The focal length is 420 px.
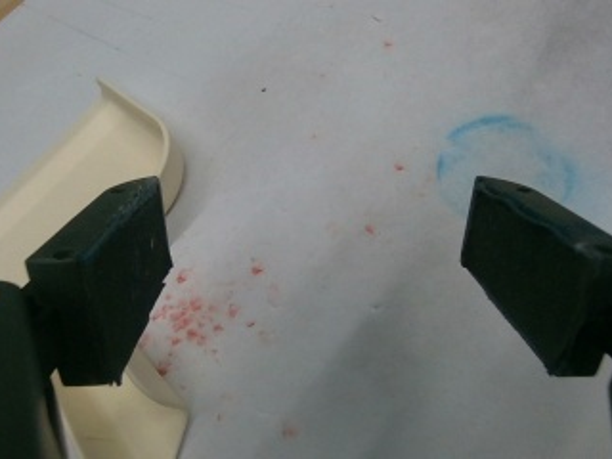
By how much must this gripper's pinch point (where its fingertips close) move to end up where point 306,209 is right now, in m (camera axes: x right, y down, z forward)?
(-0.001, -0.004, 0.060)

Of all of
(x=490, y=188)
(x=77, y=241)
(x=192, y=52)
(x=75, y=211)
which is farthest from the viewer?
(x=192, y=52)

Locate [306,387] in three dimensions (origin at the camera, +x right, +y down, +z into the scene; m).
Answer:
(0.000, 0.052, 0.136)

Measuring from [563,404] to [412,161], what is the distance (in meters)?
0.095

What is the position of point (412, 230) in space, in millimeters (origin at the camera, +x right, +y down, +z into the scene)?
(38, 0, 152)

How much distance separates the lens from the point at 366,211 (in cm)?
16.1

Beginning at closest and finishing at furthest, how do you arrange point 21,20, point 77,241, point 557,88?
point 77,241
point 557,88
point 21,20

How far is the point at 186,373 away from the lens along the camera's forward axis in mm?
149

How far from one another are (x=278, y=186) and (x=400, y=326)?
77 mm

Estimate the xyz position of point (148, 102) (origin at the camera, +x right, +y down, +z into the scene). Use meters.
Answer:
(-0.088, -0.071, 0.228)

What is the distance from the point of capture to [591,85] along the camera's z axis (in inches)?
6.32

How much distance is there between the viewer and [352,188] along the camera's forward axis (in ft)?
0.548

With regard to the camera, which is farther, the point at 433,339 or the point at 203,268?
the point at 203,268

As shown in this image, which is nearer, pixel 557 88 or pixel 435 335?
pixel 435 335

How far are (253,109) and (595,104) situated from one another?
14.2 centimetres

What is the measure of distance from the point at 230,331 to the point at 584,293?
0.372 feet

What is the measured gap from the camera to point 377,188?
164mm

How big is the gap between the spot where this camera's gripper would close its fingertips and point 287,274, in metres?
0.054

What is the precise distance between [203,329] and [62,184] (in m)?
0.122

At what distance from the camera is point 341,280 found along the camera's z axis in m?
0.150

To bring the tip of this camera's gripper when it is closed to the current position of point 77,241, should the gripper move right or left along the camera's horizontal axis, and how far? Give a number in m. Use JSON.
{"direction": "left", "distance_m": 0.043}

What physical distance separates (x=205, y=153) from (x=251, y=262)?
6.6 cm

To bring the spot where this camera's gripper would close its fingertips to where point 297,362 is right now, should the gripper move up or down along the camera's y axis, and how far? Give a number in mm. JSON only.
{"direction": "down", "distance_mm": 50}

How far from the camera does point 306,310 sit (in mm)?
148

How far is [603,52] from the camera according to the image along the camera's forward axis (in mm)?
166

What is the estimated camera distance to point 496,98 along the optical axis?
0.169 metres

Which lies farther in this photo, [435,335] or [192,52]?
[192,52]
